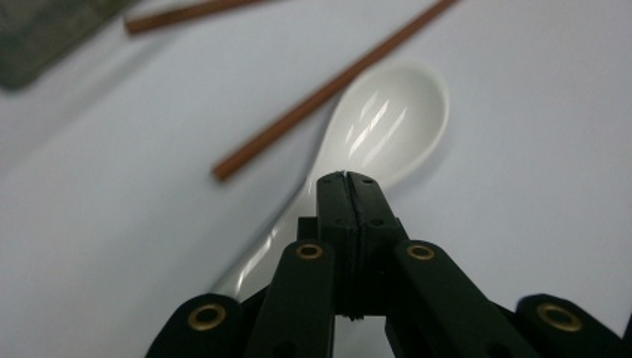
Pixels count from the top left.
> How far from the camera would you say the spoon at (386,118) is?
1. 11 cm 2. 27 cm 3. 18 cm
1
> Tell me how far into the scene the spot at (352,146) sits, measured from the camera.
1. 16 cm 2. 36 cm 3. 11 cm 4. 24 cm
3
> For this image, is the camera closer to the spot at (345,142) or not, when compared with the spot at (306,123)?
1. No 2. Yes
2
